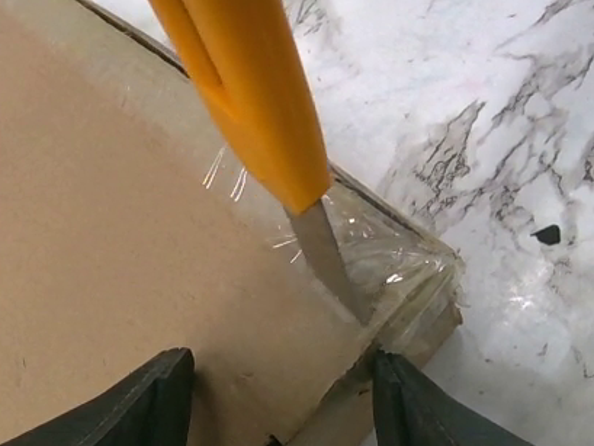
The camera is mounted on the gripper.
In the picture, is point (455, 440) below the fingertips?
Yes.

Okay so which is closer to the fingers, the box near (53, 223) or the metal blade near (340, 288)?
The metal blade.

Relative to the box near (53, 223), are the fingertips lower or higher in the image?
Lower.

